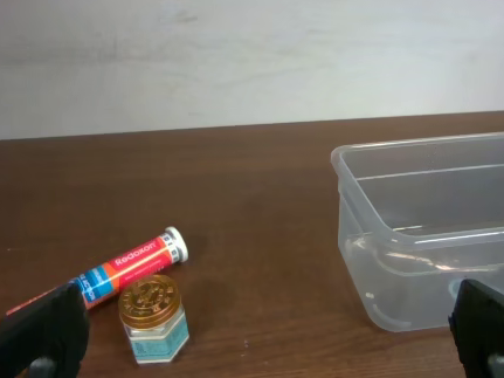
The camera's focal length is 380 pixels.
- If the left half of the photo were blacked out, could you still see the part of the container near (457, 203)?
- Yes.
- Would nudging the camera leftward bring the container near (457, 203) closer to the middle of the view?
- No.
